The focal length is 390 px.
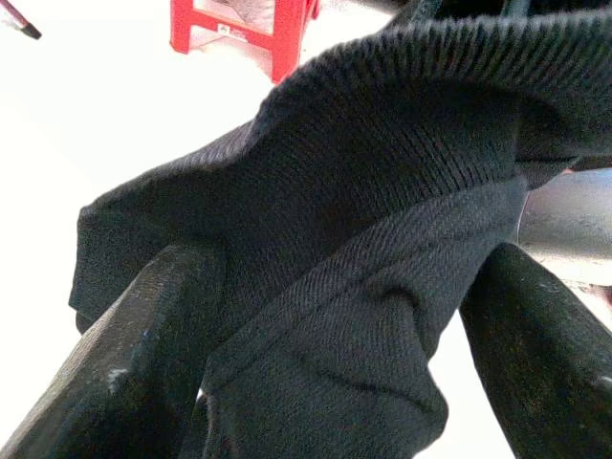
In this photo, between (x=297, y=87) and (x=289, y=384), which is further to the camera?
(x=289, y=384)

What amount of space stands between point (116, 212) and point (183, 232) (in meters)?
0.019

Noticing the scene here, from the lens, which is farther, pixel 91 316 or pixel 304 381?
pixel 91 316

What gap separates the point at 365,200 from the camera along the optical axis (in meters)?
0.070

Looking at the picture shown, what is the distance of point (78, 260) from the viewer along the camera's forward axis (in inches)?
4.58

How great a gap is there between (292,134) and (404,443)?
0.200ft

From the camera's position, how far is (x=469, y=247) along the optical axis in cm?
6.5

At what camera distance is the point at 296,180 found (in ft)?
0.249

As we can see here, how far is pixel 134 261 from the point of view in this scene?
0.343ft

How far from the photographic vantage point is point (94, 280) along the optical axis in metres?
0.107

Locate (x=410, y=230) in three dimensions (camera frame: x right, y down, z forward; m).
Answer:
(0.017, 0.000, 0.065)

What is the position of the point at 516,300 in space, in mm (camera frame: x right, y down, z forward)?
(38, 13, 69)

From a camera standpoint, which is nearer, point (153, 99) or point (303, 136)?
point (303, 136)

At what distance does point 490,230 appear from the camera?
6.5 centimetres

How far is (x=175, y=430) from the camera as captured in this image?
0.211 ft

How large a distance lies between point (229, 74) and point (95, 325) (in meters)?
1.011

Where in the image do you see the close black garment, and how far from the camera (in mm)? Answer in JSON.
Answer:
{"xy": [363, 239], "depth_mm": 71}

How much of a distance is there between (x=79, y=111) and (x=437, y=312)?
3.243 ft
